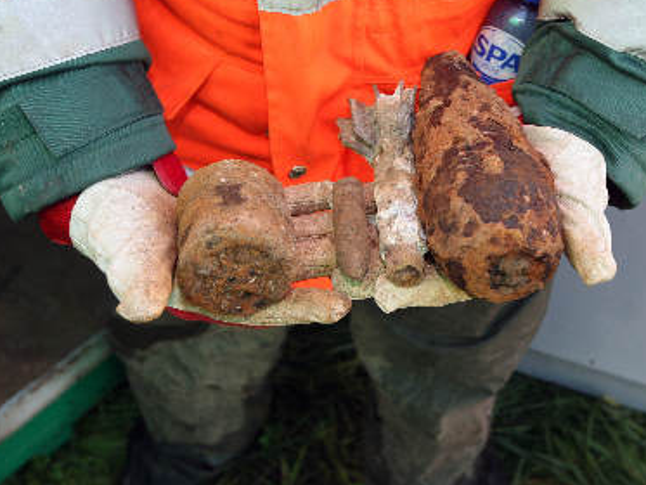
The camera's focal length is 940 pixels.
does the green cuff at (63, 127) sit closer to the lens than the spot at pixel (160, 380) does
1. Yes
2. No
1.
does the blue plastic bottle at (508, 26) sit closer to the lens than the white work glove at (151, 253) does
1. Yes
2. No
2.
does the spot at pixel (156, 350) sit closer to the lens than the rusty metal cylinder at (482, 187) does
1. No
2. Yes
1.
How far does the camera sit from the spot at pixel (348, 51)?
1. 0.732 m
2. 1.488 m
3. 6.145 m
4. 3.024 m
1.
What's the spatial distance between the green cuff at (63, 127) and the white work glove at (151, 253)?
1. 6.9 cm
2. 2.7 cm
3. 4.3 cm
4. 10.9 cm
4.
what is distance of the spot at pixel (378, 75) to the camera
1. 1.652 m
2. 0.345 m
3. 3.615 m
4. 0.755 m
4.
